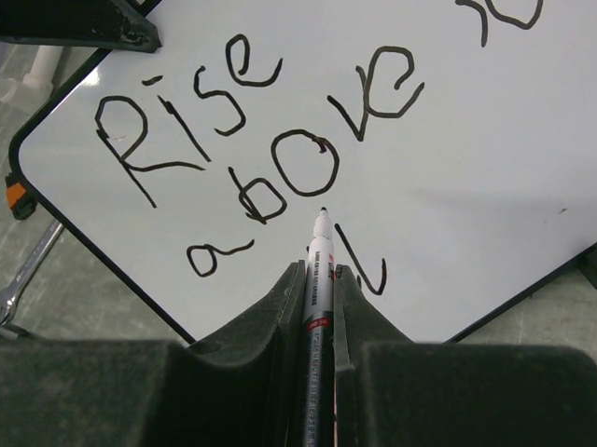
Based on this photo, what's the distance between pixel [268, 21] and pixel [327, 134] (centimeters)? roughly 7.2 centimeters
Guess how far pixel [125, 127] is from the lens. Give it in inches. roughly 10.2 inches
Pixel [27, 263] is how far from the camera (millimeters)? roughly 553 millimeters
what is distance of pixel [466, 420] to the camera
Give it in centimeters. roughly 3.0 centimeters
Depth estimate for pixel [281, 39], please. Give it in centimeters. roughly 23.4 centimeters
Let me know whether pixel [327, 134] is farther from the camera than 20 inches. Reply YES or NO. NO
